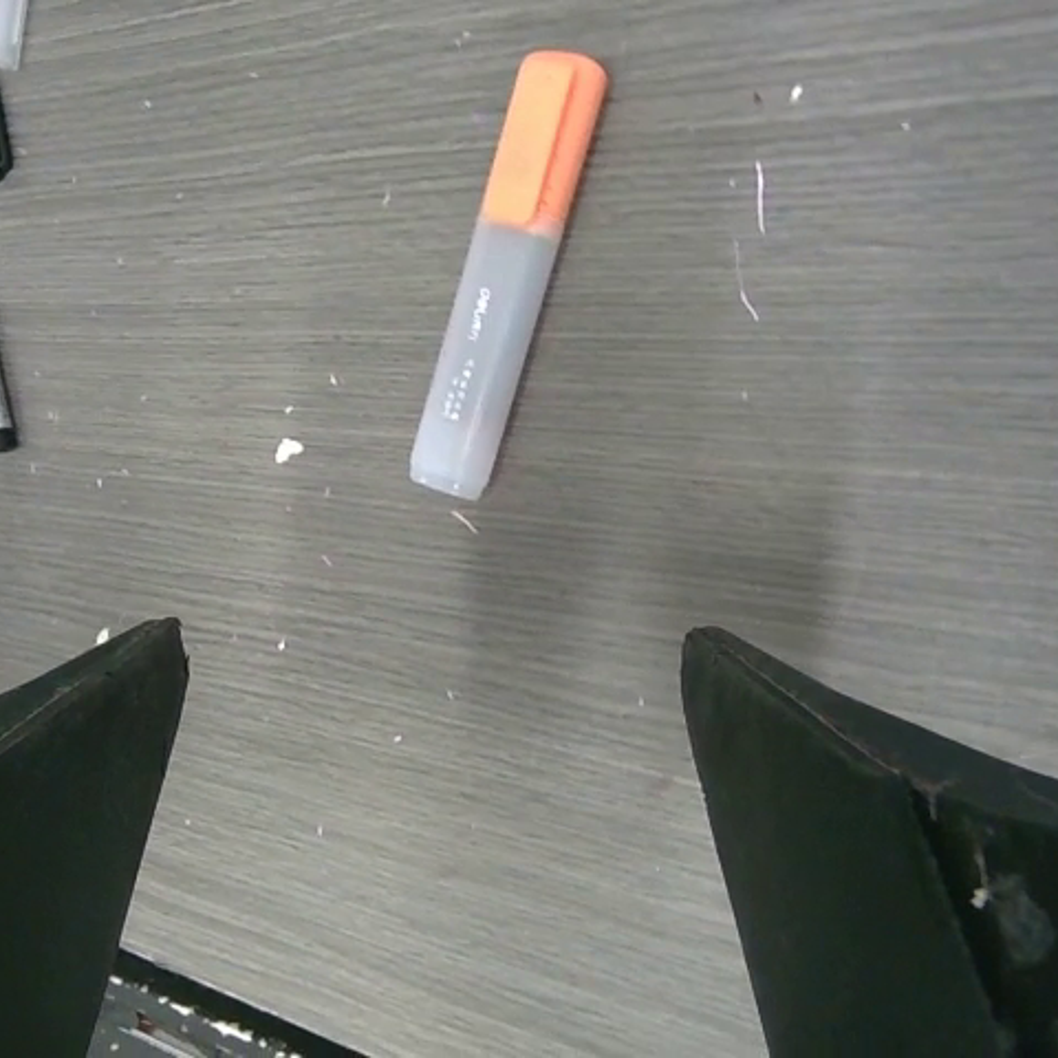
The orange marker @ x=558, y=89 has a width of 2.3 cm.
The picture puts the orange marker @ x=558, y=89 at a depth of 21.5 cm.
